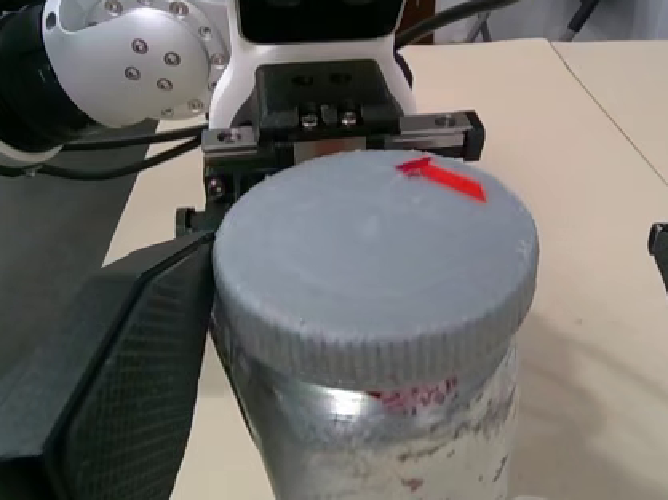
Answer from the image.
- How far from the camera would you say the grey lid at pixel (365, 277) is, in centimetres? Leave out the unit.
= 8.4
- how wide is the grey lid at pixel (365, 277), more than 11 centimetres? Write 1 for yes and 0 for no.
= 0
